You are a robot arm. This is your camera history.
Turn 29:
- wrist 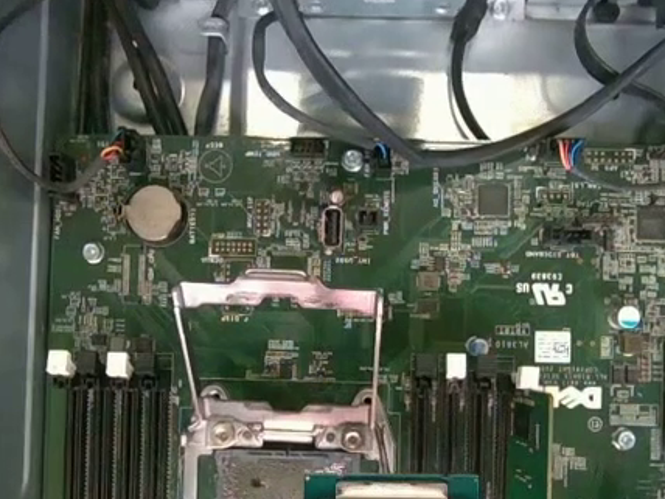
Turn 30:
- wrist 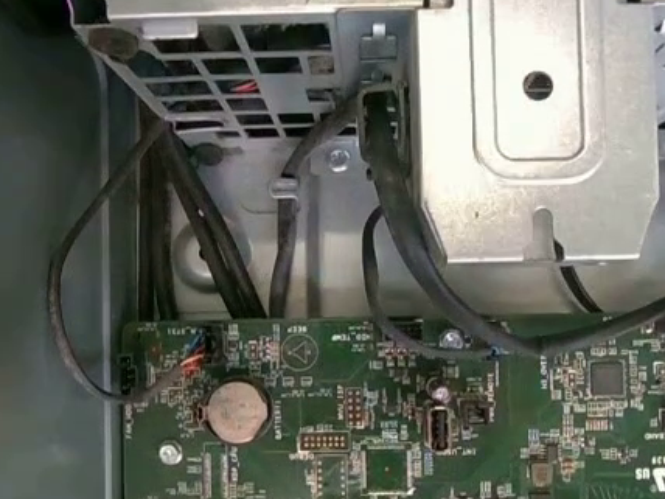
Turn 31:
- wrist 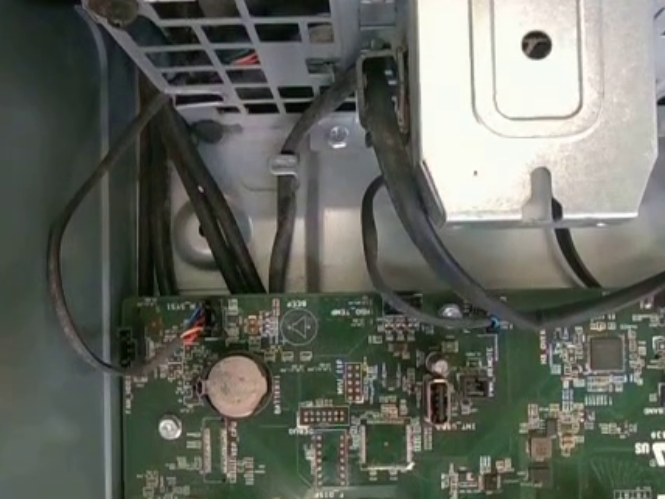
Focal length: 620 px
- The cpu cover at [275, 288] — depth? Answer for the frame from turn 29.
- Approximately 0.222 m.
